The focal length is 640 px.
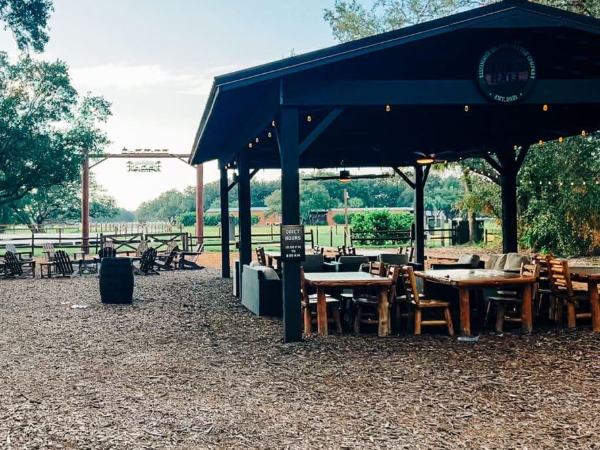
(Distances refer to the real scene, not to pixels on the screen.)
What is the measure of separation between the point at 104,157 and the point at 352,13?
13.3 m

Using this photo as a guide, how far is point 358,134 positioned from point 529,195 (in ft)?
40.8

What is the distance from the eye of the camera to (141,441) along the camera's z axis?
415 cm

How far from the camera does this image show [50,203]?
1744 inches

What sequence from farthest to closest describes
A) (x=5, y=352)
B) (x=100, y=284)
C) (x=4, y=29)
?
(x=4, y=29) > (x=100, y=284) > (x=5, y=352)

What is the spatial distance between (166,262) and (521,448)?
1554cm

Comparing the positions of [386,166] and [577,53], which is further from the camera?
[386,166]

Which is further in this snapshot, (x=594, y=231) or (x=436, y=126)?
(x=594, y=231)

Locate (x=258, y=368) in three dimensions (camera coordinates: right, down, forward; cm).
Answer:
(-40, 139, 615)

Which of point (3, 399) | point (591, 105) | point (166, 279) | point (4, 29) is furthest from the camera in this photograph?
point (4, 29)

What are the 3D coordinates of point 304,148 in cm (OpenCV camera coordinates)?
(6, -98, 816)

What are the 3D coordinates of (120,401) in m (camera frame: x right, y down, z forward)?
(-1.43, 1.41, 5.07)

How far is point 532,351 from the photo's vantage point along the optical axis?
21.9ft

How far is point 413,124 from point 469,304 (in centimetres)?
403

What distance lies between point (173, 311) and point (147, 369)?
398 cm

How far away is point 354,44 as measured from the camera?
23.2 feet

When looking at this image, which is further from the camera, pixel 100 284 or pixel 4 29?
pixel 4 29

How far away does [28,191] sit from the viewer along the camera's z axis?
22.8 m

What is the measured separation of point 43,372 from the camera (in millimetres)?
6130

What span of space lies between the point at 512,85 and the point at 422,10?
22.0 m

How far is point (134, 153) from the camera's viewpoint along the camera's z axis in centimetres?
2431

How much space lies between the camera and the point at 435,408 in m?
4.79

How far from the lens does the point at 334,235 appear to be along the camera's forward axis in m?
43.9
